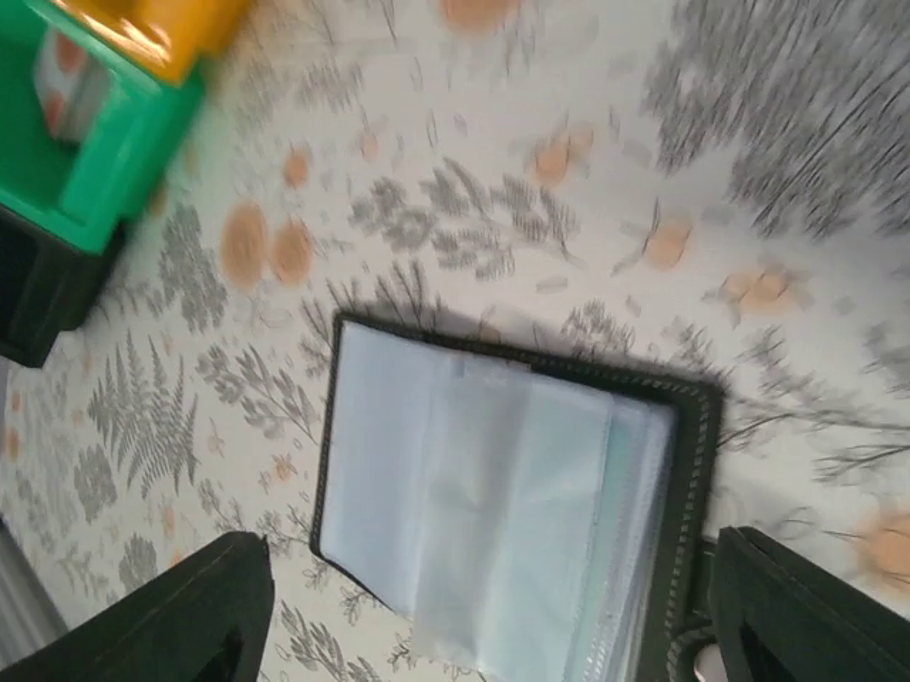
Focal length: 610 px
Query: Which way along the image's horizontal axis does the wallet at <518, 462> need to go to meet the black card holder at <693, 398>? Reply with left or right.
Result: right
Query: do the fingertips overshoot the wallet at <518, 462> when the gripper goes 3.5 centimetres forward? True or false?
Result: false
